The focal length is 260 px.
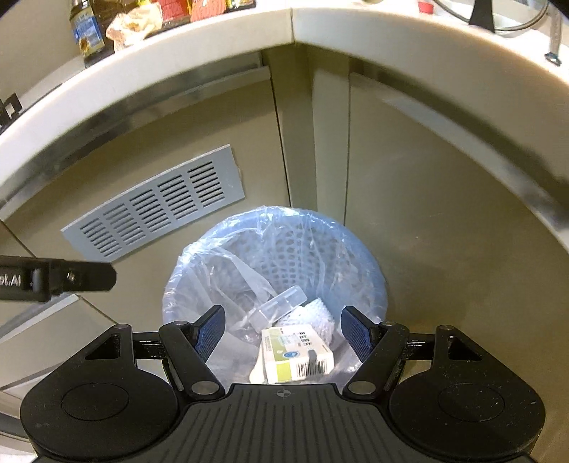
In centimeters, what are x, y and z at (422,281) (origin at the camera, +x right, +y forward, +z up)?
(12.9, 22.4, -4.5)

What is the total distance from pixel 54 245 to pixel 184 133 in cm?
21.5

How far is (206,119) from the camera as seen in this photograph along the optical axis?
247 mm

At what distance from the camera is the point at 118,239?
0.939 ft

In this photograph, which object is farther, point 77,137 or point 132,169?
point 132,169

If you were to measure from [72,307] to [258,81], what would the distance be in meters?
0.410

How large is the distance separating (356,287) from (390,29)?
0.264m

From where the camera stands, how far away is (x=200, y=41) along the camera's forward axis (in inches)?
6.79

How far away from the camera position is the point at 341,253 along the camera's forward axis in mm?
320

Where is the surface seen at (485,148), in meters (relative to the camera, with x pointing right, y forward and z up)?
(0.111, 0.112, 0.048)

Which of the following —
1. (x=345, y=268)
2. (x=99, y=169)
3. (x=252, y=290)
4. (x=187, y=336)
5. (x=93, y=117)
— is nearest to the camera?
(x=187, y=336)

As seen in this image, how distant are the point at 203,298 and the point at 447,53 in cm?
34.4

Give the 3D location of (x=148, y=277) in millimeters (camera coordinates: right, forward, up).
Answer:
(-198, 348, -65)

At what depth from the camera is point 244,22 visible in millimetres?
176

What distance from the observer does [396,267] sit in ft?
0.853

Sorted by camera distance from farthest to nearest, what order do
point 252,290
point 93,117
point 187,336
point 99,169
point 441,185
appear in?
1. point 252,290
2. point 99,169
3. point 93,117
4. point 441,185
5. point 187,336

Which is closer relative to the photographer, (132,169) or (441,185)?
(441,185)

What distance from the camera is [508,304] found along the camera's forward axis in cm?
12.3

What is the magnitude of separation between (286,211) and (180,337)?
0.897 feet

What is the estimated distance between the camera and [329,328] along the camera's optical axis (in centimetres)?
31.9

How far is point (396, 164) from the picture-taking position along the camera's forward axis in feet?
0.664

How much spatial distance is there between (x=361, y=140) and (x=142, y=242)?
280 mm

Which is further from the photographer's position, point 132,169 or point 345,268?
point 345,268
